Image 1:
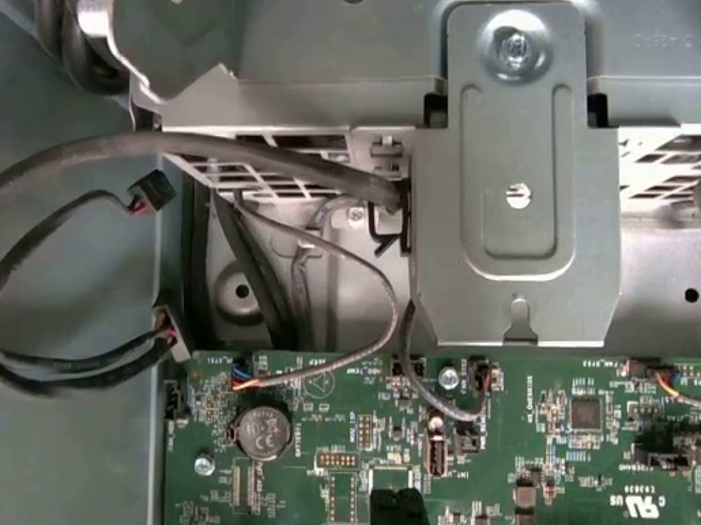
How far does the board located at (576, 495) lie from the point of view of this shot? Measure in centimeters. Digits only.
19.8
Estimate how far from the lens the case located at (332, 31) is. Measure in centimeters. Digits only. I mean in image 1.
13.5
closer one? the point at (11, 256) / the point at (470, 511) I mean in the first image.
point at (11, 256)
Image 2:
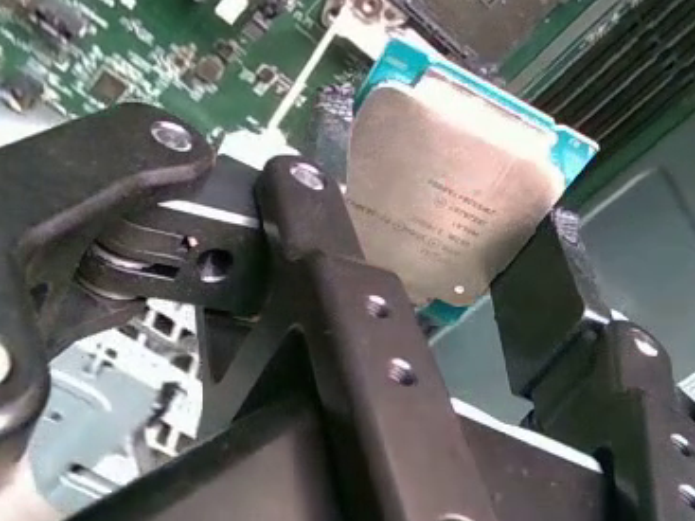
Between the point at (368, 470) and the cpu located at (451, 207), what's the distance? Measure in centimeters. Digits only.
8.5
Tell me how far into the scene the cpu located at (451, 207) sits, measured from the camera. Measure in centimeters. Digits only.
14.5
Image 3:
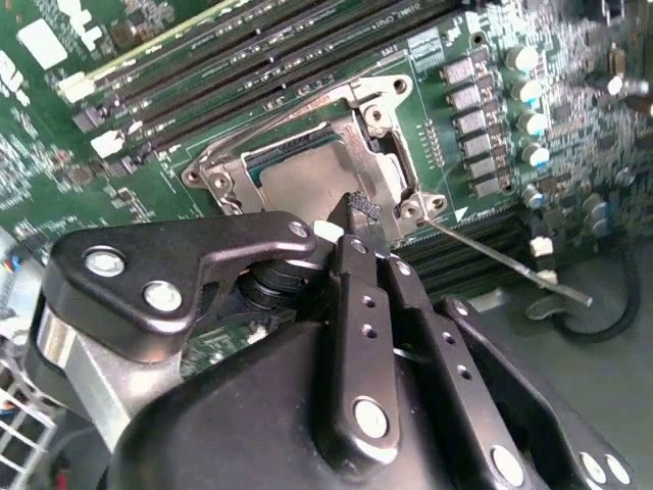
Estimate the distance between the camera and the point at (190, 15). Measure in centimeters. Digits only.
14.2
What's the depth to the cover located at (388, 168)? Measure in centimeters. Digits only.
15.8
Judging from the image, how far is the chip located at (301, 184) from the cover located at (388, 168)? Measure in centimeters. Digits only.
3.7
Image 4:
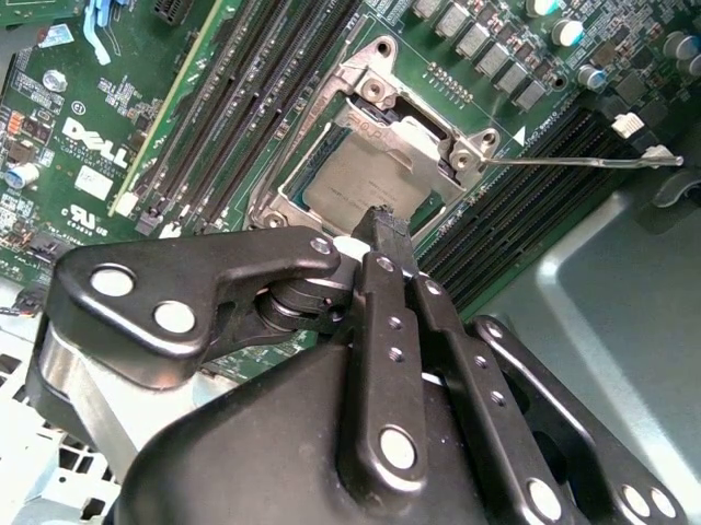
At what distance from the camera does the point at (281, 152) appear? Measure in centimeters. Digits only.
17.9
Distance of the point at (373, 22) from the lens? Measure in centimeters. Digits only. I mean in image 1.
13.5
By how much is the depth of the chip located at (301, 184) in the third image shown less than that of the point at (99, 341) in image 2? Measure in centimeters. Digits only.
6.9
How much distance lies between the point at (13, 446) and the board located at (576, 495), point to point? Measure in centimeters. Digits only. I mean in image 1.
18.6
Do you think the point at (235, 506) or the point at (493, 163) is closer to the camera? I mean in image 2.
point at (235, 506)
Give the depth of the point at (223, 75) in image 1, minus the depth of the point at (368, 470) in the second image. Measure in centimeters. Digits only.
6.9
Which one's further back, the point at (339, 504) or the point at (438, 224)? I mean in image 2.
point at (438, 224)
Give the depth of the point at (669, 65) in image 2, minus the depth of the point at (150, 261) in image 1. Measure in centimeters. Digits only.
4.7
